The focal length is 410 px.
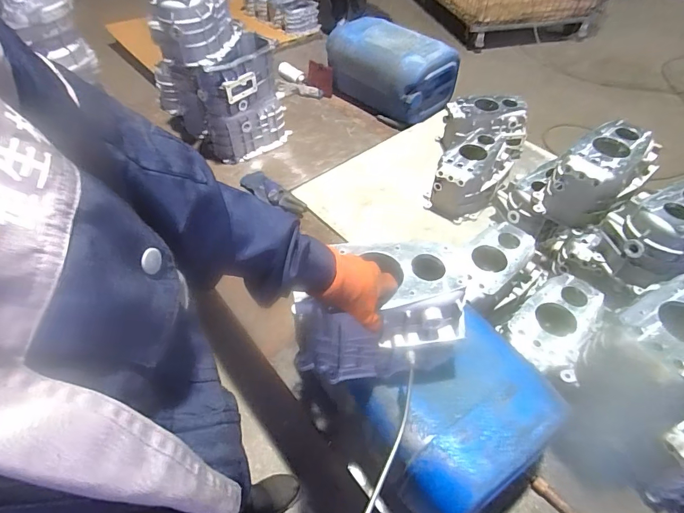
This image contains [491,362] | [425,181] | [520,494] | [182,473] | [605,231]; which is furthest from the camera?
[425,181]

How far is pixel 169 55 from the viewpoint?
4.034ft

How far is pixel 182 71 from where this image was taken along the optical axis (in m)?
1.339

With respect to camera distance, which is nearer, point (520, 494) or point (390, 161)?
point (520, 494)

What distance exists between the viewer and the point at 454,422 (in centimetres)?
60.9

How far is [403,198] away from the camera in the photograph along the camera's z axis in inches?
51.61

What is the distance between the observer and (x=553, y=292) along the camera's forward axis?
0.869 m

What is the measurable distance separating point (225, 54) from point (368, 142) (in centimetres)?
55.2

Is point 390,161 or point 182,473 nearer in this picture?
point 182,473

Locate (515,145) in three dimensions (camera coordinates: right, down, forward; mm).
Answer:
(585, -372, 1375)

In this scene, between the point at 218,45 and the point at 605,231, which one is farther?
the point at 218,45

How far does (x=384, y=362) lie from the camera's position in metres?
0.657

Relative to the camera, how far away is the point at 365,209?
1.321 metres

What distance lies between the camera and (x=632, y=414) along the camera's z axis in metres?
0.710

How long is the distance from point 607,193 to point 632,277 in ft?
0.625

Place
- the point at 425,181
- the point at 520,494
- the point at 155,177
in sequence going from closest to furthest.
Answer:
1. the point at 155,177
2. the point at 520,494
3. the point at 425,181

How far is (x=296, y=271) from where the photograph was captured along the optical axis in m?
0.441

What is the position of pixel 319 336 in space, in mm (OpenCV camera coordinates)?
(-33, 119, 604)

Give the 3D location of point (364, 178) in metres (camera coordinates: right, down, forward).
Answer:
(0.074, -0.264, 1.378)

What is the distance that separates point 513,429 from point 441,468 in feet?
0.397

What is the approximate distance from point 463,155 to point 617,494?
0.847 metres

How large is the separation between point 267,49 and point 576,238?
40.94 inches

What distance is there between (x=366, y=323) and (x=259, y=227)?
0.213 metres
